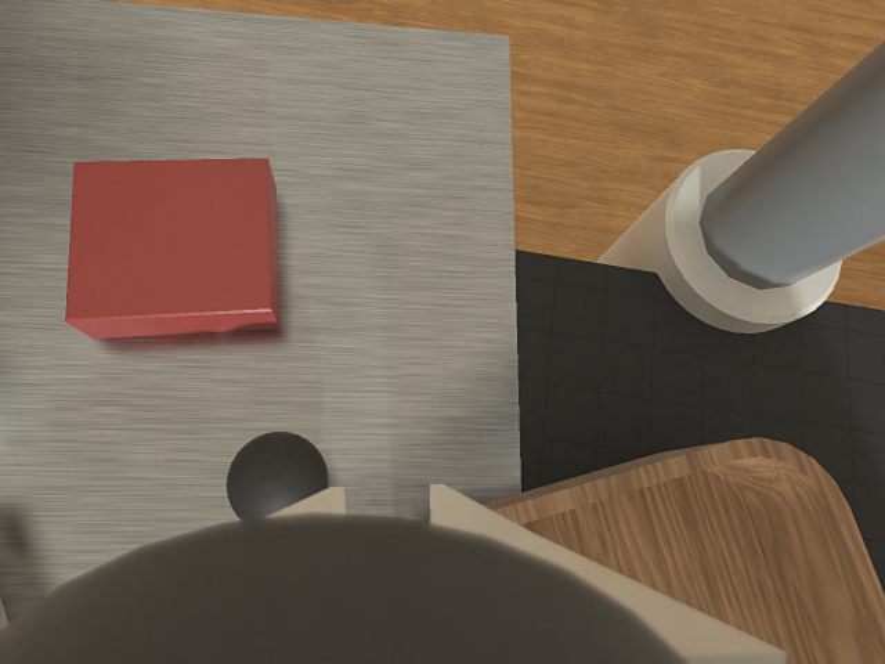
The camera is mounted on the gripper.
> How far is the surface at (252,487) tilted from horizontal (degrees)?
about 23 degrees
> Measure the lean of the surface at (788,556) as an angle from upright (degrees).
about 0 degrees
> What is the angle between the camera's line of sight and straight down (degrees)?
about 16 degrees
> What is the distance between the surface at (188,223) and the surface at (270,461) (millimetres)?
about 105 mm
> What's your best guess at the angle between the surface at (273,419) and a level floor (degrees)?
about 0 degrees
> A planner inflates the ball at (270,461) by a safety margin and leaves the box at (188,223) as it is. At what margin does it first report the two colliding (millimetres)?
about 48 mm
